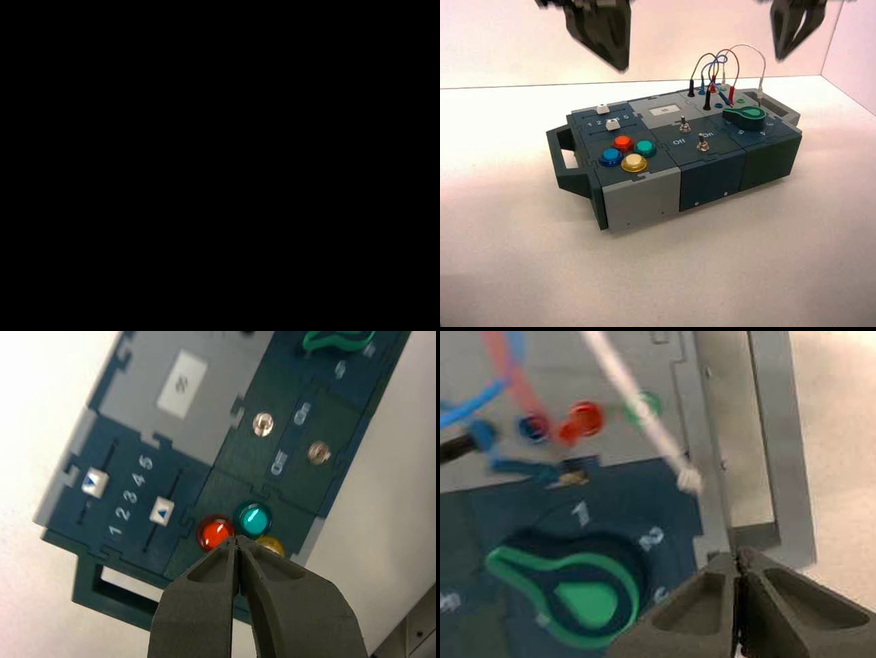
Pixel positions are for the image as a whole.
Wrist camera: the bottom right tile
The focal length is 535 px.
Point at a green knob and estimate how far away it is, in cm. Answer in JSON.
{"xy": [573, 594], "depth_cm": 21.8}
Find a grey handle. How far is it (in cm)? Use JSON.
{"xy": [743, 419], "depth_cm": 29.2}
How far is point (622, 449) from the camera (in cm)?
22.2
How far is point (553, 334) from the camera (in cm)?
20.9
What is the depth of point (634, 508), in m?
0.228
